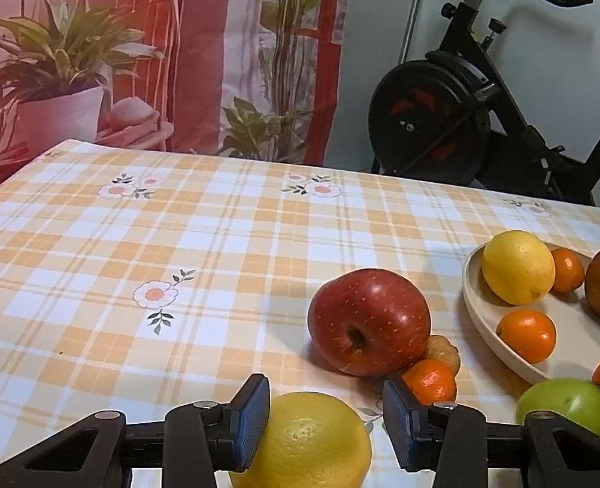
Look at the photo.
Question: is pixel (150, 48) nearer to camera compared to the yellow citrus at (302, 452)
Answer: no

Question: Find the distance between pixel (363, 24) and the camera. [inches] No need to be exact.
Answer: approximately 58 in

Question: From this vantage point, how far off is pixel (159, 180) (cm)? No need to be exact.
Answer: approximately 45 cm

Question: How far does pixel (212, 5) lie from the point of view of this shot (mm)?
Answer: approximately 687 mm

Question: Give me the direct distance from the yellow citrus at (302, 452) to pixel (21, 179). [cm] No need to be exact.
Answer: approximately 45 cm

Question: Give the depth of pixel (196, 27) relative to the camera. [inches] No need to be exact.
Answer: approximately 27 in

